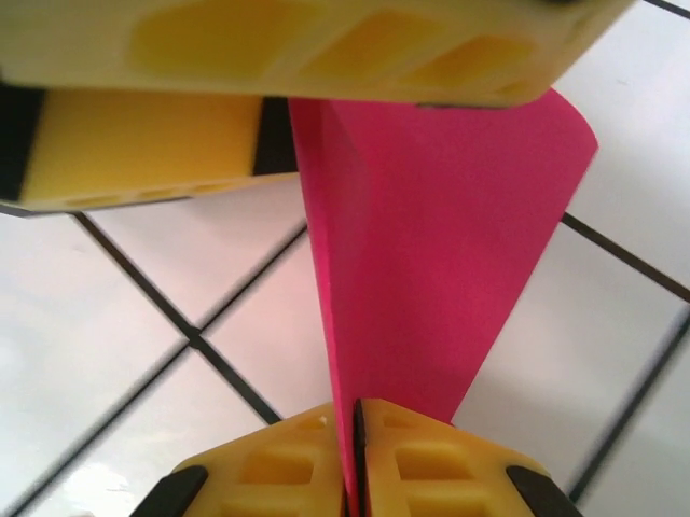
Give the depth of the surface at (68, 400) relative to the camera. 12.0 centimeters
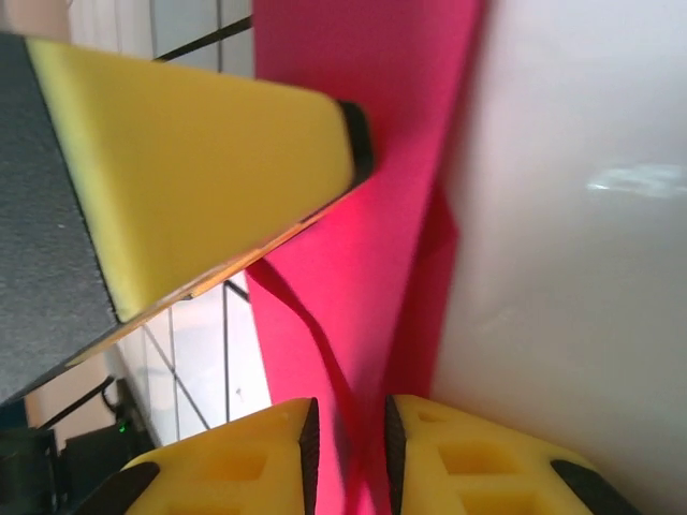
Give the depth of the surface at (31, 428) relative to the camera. 39.8 centimeters
